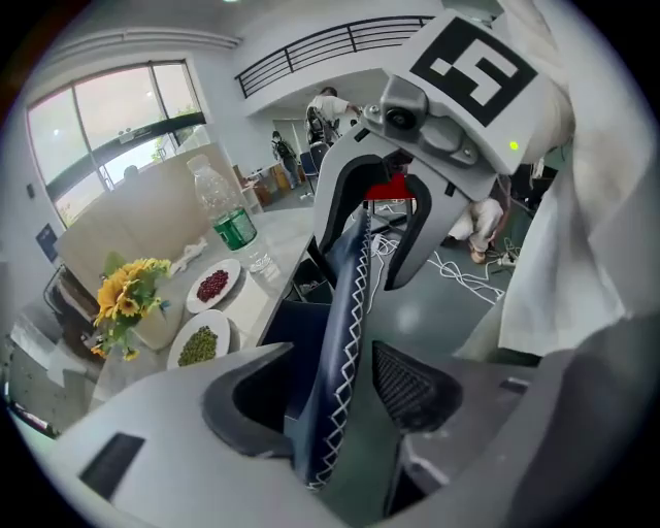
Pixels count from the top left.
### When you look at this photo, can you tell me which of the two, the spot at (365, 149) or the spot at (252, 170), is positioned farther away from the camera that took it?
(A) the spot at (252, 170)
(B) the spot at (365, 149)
(A) the spot at (252, 170)

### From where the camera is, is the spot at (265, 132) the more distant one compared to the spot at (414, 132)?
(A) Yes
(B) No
(A) Yes

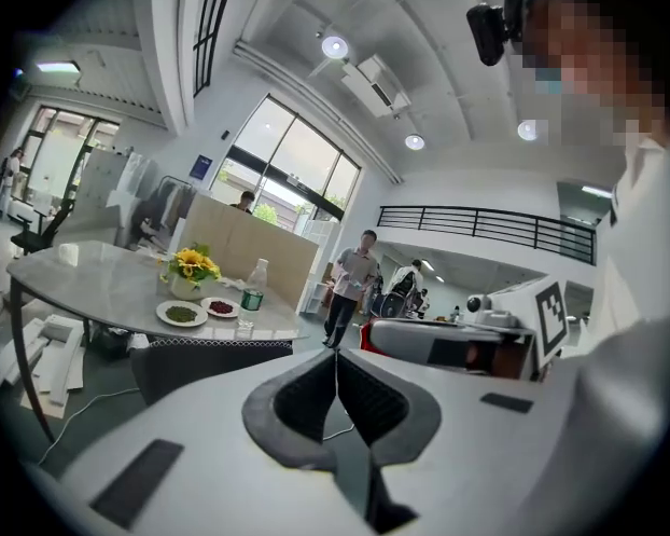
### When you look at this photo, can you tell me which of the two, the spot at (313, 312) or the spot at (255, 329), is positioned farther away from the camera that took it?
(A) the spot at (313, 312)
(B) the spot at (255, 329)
(A) the spot at (313, 312)

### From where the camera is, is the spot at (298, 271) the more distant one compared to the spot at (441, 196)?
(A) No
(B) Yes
(A) No

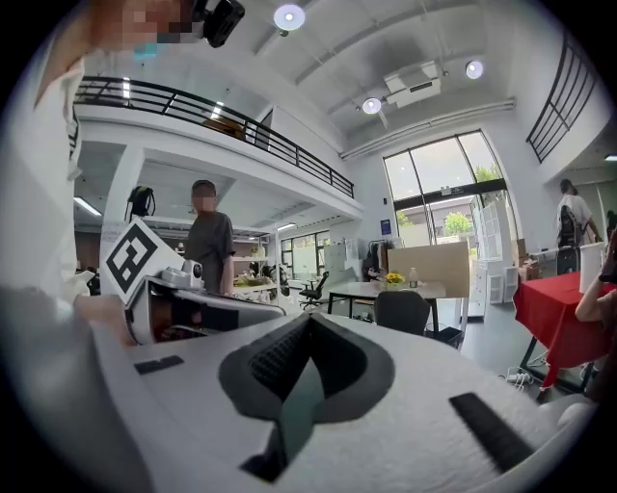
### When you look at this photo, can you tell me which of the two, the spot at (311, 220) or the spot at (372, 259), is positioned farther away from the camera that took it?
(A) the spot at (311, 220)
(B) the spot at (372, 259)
(A) the spot at (311, 220)

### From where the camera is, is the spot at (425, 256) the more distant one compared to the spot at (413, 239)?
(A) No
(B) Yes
(A) No

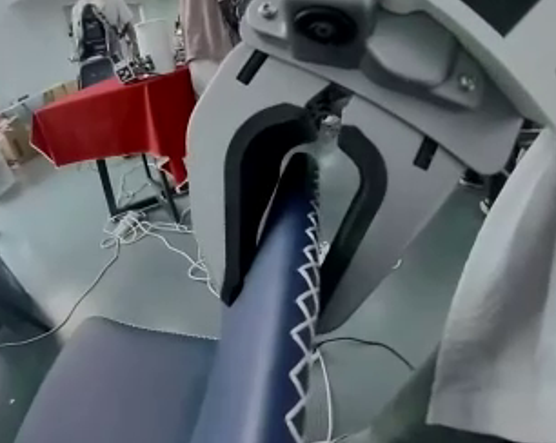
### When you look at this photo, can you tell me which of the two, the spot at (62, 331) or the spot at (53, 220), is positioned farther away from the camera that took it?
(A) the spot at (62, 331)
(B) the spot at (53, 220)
(B) the spot at (53, 220)

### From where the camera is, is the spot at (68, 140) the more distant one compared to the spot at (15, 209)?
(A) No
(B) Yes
(A) No

